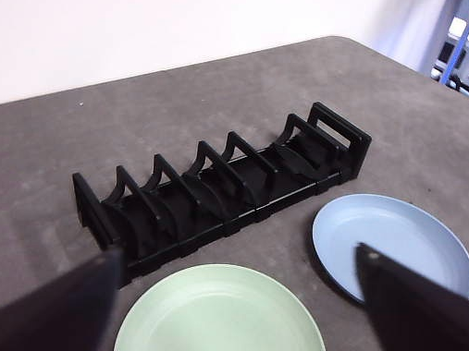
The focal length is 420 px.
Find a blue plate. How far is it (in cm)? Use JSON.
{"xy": [402, 231], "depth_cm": 57.8}
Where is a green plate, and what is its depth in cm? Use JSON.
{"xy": [219, 330], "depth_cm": 43.2}
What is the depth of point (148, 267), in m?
0.47
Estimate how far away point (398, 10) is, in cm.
124.4
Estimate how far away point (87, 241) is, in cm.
50.1
